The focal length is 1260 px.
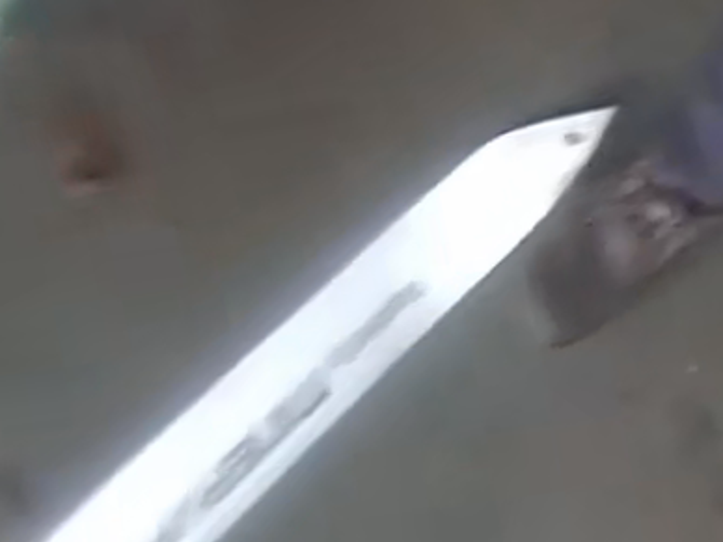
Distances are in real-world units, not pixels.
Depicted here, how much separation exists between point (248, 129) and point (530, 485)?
1.472 ft

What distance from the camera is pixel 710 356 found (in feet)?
3.82

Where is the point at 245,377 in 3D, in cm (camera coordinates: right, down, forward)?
(-11.2, 10.2, 120.4)

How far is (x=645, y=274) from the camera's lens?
1146mm

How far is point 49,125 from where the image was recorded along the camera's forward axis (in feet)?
3.91

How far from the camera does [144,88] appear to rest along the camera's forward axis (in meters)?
1.22

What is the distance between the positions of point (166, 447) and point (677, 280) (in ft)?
1.63

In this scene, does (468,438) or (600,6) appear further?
(600,6)

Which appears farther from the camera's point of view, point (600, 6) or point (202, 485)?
point (600, 6)

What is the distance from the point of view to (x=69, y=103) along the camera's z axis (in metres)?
1.19

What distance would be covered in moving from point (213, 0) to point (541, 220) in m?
0.38

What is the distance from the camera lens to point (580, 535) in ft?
3.88

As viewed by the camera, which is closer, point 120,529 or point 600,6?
point 120,529

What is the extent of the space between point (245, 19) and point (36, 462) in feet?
1.56

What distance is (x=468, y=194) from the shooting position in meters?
1.20

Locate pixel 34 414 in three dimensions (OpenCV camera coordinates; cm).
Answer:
(-32.1, 14.1, 122.1)

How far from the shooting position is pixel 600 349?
1.17 metres

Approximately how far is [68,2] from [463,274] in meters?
0.45

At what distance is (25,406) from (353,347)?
33.0 cm

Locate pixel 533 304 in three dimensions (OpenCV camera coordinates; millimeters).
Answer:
(158, 31, 1162)

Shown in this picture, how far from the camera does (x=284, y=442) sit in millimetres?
1159
